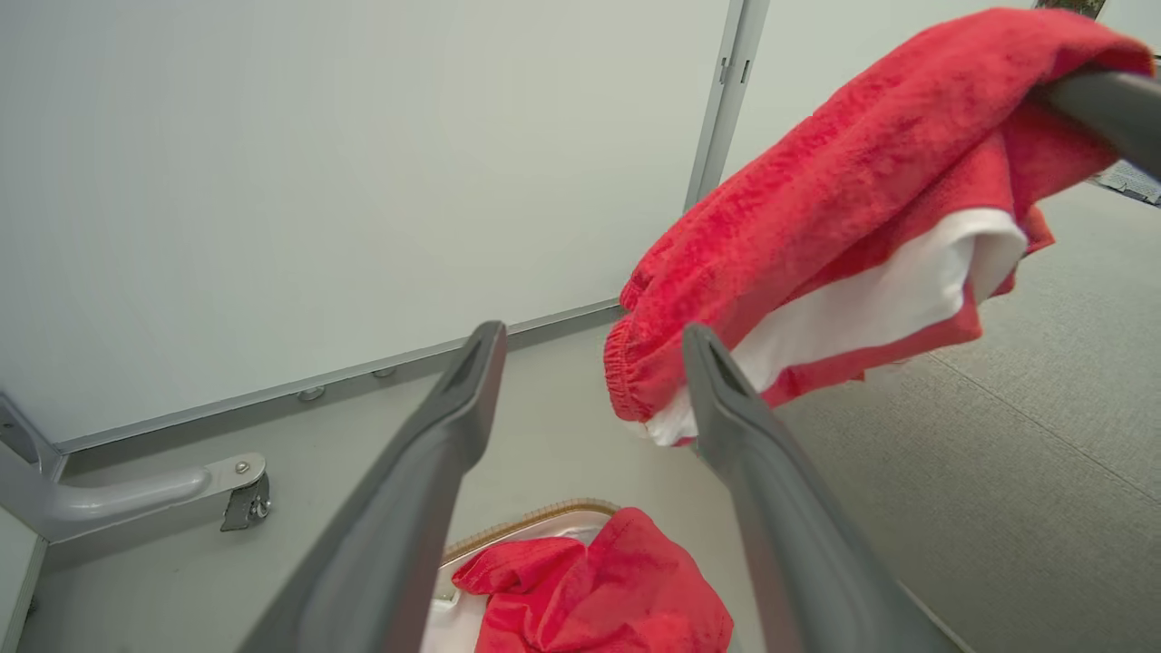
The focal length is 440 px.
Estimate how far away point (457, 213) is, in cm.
60.9
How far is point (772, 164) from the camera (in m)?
0.17
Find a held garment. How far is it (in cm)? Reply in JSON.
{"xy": [843, 199], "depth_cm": 14.7}
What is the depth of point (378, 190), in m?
0.54
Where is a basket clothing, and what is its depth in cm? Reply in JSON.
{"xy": [599, 599], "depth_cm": 37.2}
